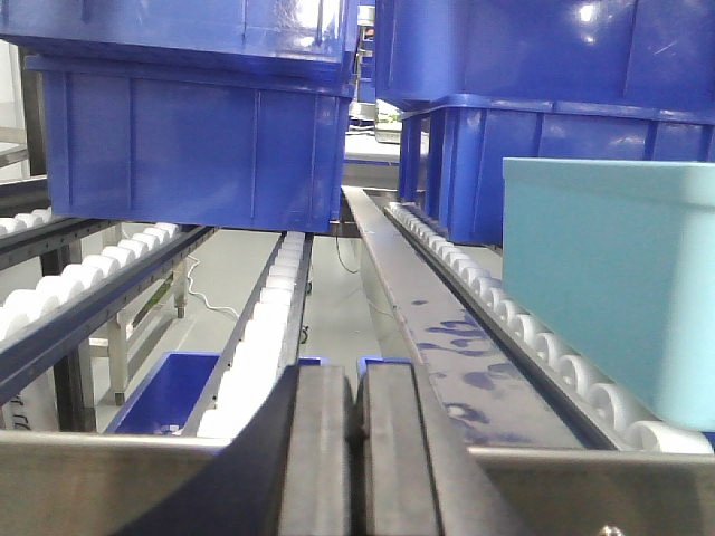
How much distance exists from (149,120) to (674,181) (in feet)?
1.702

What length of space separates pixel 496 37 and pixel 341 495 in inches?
28.97

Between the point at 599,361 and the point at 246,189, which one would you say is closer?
the point at 599,361

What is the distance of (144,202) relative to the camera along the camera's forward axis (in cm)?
61.6

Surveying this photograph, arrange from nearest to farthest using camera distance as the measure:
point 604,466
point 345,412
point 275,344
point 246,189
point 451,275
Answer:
point 345,412 → point 604,466 → point 275,344 → point 451,275 → point 246,189

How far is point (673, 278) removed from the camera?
22.9 centimetres

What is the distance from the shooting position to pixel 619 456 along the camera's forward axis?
0.527 feet

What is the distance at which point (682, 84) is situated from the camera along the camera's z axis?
72.0 cm

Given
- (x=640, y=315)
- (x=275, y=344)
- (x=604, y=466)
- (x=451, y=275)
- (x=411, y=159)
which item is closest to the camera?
(x=604, y=466)

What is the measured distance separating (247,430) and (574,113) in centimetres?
60.1

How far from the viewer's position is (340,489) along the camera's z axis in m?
0.072

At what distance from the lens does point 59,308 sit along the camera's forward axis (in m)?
0.345

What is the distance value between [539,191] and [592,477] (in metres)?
0.218

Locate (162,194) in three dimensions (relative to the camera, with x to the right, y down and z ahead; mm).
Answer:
(-201, -56, 621)

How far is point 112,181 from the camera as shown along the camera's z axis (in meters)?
0.615

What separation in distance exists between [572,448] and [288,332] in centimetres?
19.7

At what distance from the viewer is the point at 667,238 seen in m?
0.237

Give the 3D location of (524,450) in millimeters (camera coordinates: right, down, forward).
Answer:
(53, 61, 164)

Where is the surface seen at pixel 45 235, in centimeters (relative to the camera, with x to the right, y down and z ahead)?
(-30.9, -1.0, 58.1)

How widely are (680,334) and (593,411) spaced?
2.55 inches

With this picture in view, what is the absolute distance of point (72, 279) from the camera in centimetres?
38.4

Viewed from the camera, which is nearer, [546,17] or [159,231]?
[159,231]

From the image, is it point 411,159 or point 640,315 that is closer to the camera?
point 640,315
